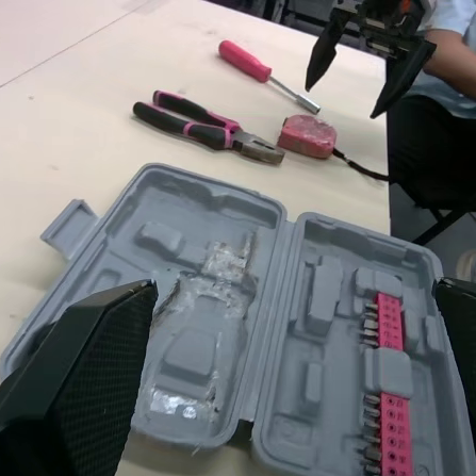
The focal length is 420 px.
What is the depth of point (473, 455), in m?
0.226
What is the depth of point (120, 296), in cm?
8.4
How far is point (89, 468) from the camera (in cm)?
6.8
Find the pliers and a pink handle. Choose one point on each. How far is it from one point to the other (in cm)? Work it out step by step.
Pliers: pixel (209, 128), depth ≈ 41.1 cm
Pink handle: pixel (230, 52), depth ≈ 56.8 cm
Difference in the image plane ≈ 15.2 cm
Depth difference = 56.8 − 41.1 = 15.7 cm
Distance = √(difference in the image plane² + depth difference²) = √(15.2² + 15.7²) = 21.9 cm
